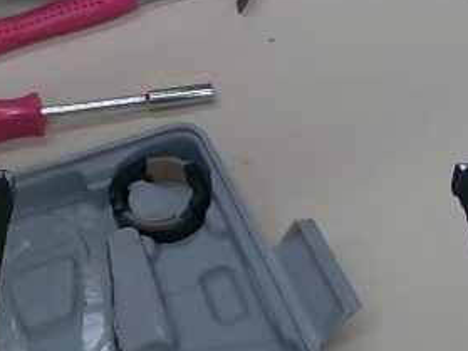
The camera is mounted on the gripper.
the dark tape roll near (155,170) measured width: 4.3 centimeters
